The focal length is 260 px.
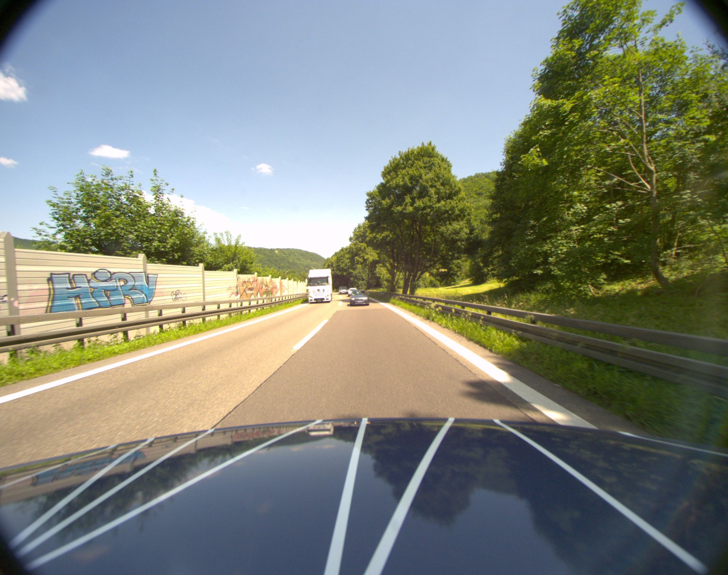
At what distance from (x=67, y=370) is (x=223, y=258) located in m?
17.8

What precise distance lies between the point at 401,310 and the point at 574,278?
9.76 m

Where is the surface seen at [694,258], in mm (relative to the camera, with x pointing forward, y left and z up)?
(14486, -18667, 1805)

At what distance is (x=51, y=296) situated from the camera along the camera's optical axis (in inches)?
287

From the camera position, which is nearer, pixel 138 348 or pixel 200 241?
pixel 138 348

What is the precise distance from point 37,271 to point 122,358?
333 cm

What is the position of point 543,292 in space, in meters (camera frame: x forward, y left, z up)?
(15.26, -10.63, -0.14)

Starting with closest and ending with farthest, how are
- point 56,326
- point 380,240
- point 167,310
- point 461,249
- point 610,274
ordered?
1. point 56,326
2. point 167,310
3. point 610,274
4. point 461,249
5. point 380,240

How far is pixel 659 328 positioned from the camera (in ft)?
25.7

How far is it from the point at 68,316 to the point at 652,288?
24.3 meters

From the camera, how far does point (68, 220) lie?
426 inches

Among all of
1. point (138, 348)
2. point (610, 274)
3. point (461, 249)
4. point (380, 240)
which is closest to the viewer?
point (138, 348)

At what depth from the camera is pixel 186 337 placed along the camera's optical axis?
9715 millimetres

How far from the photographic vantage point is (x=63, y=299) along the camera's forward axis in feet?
25.1

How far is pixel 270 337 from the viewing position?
30.9 feet

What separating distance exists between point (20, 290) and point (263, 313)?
11415 millimetres

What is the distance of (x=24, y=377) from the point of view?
5148 mm

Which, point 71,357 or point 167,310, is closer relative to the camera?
point 71,357

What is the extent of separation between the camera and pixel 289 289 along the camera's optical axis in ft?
114

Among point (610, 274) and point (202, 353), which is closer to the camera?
point (202, 353)

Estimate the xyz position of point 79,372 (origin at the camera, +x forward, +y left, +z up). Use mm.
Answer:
(6000, 6709, -1918)

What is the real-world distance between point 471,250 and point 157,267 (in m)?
23.2

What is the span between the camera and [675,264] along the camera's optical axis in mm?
14949
